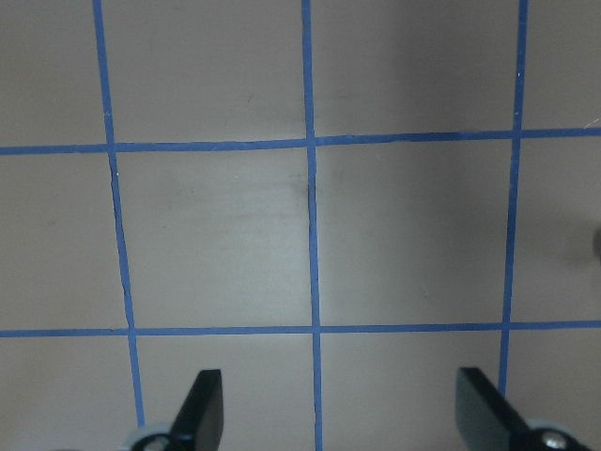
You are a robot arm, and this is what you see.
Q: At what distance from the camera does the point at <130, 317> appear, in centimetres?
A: 56.6 cm.
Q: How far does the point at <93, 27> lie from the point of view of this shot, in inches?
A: 19.8 in.
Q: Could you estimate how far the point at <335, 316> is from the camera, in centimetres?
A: 55.7 cm.
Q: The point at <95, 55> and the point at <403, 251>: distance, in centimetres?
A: 43.5 cm.
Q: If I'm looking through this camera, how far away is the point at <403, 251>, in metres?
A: 0.539 m.
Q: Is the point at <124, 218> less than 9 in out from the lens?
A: No.
